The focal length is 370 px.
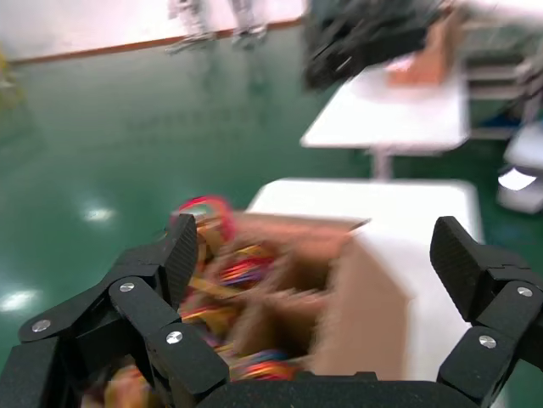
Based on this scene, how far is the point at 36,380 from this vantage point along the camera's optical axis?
0.078 metres

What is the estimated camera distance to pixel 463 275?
125mm

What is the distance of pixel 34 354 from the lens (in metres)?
0.084

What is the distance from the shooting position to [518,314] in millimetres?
89

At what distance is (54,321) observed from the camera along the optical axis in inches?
3.78

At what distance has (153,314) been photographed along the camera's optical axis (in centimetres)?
9.6

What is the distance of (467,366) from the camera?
74 mm

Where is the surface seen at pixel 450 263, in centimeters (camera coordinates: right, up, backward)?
(6.7, -2.2, -13.4)

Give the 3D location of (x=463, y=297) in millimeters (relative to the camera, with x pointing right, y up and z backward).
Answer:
(67, -33, -125)

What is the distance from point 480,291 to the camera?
0.117 m

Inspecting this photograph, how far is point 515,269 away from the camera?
11.2 cm
